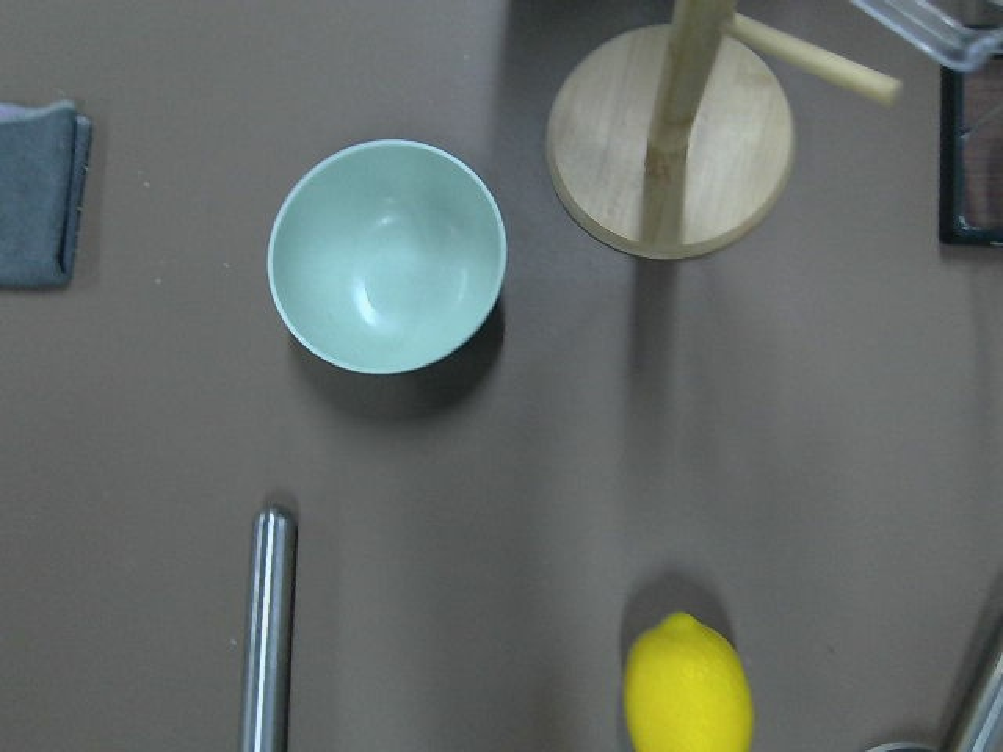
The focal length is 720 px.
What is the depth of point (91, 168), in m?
0.49
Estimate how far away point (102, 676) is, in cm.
43.9
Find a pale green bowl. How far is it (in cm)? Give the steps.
Position in the image: (387, 235)
Opposite edges: (268, 256), (505, 256)
Size in pixels = 505 - 268 = 237 px
Real size ≈ 13.4 cm
Distance from the camera = focal length * real size / size in pixels = 720 * 13.4 / 237 = 40.7 cm
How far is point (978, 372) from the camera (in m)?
0.42
